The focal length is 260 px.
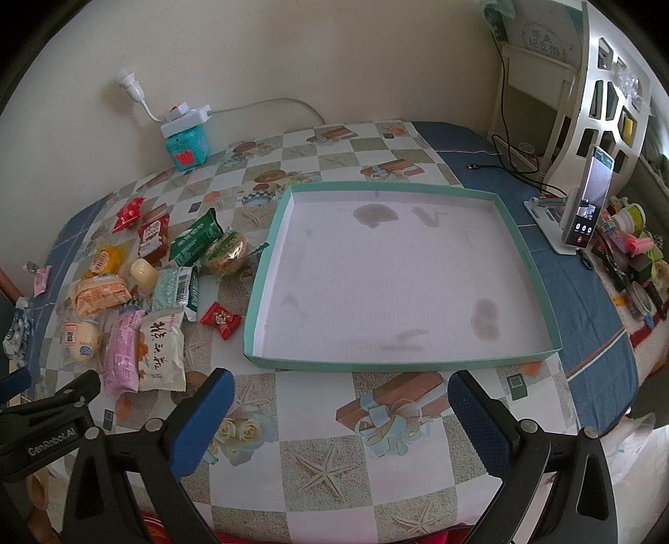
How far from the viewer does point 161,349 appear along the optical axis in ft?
0.67

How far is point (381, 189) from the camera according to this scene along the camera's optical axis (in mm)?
311

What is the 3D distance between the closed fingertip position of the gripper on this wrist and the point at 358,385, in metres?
0.08

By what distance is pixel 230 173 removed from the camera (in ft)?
1.32

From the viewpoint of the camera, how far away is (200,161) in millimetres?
445

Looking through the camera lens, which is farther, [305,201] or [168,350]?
[305,201]

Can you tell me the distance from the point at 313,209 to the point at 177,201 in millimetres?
268

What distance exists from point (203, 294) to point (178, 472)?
0.789 feet

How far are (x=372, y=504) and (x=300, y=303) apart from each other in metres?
0.19

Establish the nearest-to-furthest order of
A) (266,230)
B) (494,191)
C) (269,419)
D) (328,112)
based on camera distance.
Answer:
(269,419) → (266,230) → (494,191) → (328,112)

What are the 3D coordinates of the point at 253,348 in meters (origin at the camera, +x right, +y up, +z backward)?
(-0.072, -0.045, -0.206)

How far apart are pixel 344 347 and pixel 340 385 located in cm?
3.4

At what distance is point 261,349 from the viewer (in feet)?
0.73

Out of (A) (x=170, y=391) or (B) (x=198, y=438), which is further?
(A) (x=170, y=391)

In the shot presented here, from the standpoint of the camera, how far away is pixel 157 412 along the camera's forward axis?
18.8 centimetres

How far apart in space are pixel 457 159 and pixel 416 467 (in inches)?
18.93

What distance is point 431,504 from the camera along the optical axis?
139mm

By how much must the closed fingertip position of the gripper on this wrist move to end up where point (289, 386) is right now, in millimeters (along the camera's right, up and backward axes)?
(-42, -40, -76)

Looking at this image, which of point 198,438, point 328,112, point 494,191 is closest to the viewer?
point 198,438

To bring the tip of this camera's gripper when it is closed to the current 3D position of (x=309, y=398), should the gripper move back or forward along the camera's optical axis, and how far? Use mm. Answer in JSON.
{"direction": "forward", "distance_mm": 69}

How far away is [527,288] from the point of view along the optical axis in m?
0.23

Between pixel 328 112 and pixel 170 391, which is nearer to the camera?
pixel 170 391

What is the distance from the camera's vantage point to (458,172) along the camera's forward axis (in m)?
0.37

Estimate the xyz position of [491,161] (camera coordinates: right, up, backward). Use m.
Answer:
(0.308, 0.269, -0.399)

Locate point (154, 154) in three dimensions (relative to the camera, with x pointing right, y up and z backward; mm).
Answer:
(-456, 347, -441)

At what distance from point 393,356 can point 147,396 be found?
0.25 m

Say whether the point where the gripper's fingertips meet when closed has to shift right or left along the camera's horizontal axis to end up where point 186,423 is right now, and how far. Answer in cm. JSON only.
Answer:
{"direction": "left", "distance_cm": 5.0}
